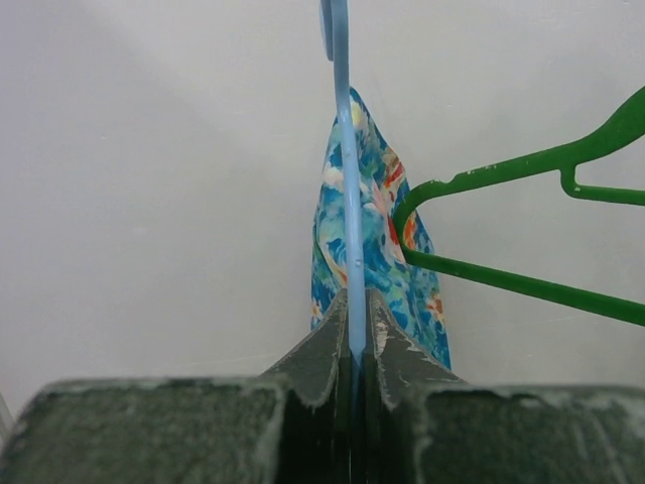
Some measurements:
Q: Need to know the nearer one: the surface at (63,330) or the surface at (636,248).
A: the surface at (636,248)
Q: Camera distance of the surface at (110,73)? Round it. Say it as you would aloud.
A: sixteen inches
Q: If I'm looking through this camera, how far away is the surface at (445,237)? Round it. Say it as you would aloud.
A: seventeen inches
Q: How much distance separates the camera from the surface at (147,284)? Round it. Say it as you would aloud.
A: eighteen inches
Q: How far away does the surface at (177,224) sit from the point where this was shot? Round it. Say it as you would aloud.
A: seventeen inches
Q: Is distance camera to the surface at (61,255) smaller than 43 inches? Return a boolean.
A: true
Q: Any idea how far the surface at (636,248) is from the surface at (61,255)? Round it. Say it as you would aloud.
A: twenty-three inches
